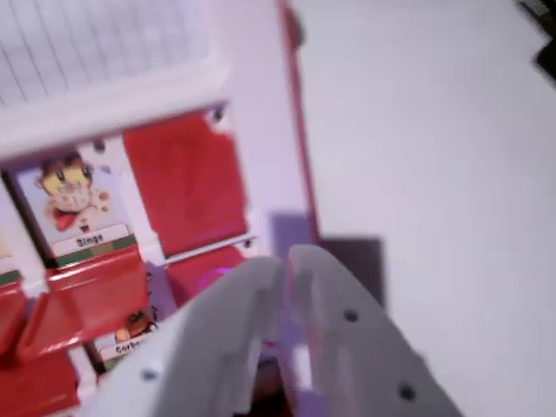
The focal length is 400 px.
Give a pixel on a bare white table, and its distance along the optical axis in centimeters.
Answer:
[453,212], 21.2 centimeters

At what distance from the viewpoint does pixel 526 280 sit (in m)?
0.20

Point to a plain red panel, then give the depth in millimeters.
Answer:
(182, 181), 109 millimeters

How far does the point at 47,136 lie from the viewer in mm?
94

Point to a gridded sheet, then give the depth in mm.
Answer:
(18, 22), 87 mm

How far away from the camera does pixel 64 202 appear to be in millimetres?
107

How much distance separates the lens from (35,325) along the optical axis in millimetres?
89

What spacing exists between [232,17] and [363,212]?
133 millimetres

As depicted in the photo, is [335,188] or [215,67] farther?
[335,188]

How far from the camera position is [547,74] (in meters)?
0.26

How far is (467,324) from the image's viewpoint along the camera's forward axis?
188 millimetres

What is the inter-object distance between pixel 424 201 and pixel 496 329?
0.07 meters

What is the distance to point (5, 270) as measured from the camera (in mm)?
108

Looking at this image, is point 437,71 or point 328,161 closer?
point 328,161

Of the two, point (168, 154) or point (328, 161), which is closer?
point (168, 154)

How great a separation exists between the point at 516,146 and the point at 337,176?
3.86 inches

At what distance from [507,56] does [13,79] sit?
0.27m

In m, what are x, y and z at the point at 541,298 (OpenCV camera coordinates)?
(0.119, 0.041, 0.195)

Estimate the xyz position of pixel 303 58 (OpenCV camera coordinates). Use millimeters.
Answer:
(15, -91, 252)

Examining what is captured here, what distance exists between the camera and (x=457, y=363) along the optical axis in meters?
0.18
